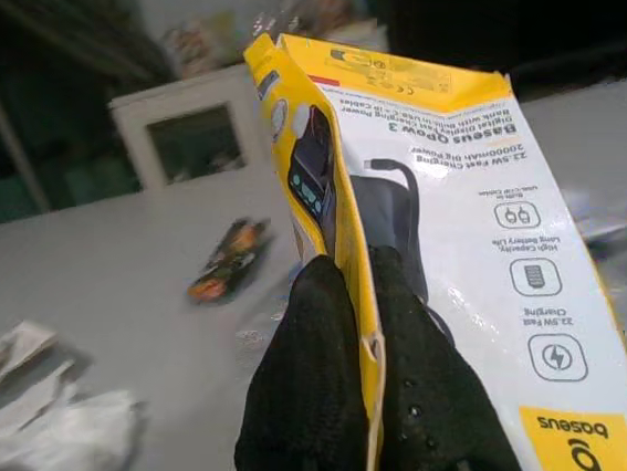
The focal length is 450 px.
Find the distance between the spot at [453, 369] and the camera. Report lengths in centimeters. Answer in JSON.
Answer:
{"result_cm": 6.4}
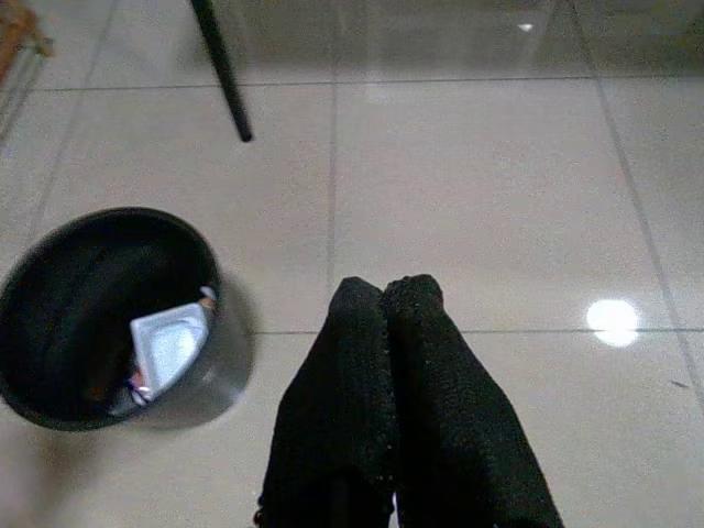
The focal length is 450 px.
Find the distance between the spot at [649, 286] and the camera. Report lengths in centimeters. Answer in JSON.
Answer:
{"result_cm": 76.3}
